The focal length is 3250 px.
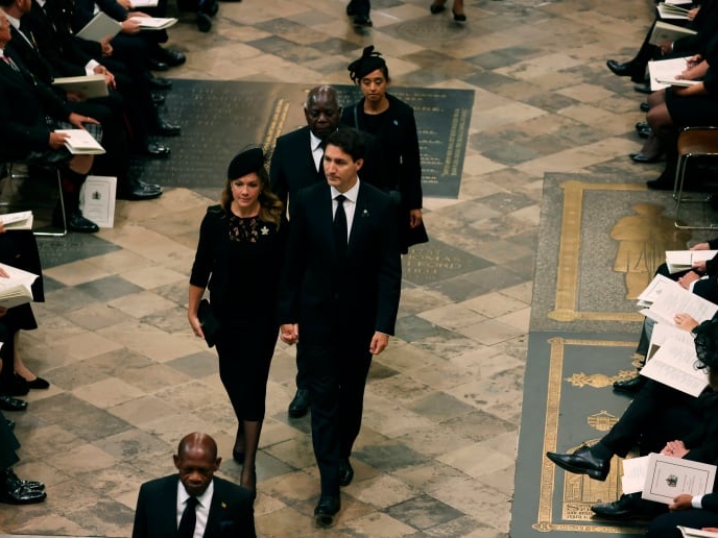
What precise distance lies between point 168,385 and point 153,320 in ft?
6.13

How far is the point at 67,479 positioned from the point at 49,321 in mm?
4006

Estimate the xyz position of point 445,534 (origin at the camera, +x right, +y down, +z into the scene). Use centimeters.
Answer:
(50, 154, 1886)

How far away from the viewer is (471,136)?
98.6 ft

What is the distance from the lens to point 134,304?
24.4m

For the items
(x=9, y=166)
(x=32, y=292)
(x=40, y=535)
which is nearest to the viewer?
(x=40, y=535)

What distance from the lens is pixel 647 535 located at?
17116 mm

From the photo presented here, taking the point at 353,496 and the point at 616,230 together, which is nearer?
the point at 353,496

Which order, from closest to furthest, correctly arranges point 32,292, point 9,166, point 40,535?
point 40,535, point 32,292, point 9,166

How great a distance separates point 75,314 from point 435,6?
12.6 metres

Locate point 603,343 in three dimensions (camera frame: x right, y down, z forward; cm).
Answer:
(172, 53, 2291)

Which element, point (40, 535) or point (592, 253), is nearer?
point (40, 535)

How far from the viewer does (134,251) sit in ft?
85.4

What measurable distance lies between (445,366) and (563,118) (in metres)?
8.56

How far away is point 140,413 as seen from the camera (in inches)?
845

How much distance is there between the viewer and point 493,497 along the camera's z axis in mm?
19550

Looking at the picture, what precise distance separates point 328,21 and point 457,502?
16.7 m

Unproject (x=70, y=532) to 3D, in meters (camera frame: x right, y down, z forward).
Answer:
(-1.67, 1.53, 18.88)

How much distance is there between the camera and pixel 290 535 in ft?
61.7

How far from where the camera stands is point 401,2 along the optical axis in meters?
36.7

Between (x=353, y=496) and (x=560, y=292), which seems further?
(x=560, y=292)

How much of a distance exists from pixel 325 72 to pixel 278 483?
13321 millimetres

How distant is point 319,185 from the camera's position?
18562mm
